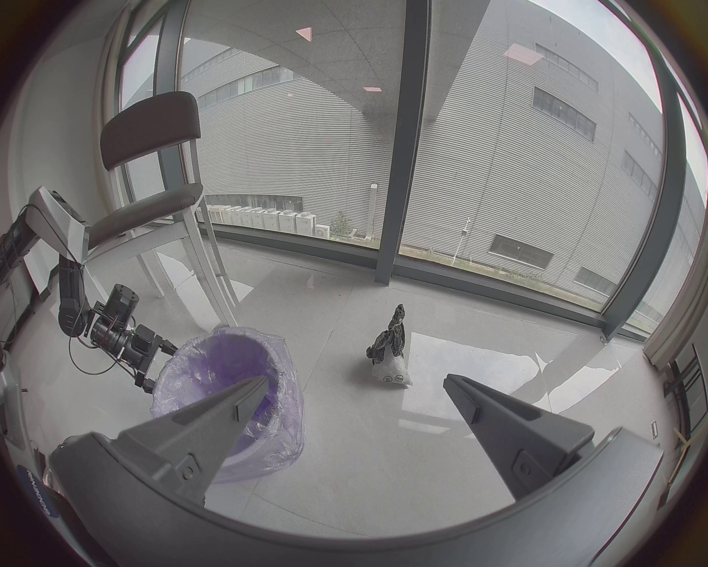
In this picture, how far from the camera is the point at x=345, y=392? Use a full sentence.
In this image, the depth of the point at x=345, y=392 is roughly 46.6 centimeters.
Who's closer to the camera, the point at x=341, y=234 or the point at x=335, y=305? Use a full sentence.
Of the point at x=341, y=234 and the point at x=335, y=305, the camera is closer to the point at x=335, y=305.
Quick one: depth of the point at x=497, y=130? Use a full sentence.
From where the picture was taken, the point at x=497, y=130 is about 45.0 centimeters away.
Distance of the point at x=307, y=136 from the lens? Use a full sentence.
Along the camera's viewing axis, the point at x=307, y=136 is 67.9 centimeters out.
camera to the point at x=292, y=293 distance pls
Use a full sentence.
Seen from the camera, the point at x=292, y=293 lies at a depth of 74.7 centimeters.
